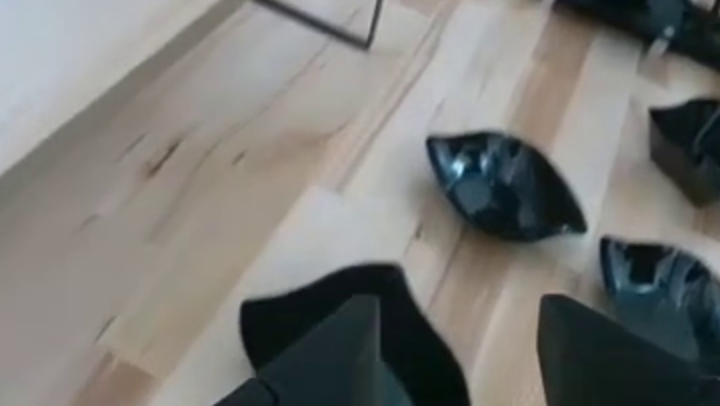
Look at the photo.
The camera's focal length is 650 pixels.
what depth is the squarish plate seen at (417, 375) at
It's about 313 millimetres away.
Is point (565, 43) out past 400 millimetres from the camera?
yep
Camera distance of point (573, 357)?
It's roughly 87 millimetres from the lens.
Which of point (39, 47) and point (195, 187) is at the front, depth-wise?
Point (39, 47) is the nearer one.
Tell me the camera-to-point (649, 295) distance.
Its depth is about 359 millimetres.
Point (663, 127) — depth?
Approximately 458 millimetres.
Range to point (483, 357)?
Approximately 344 millimetres.
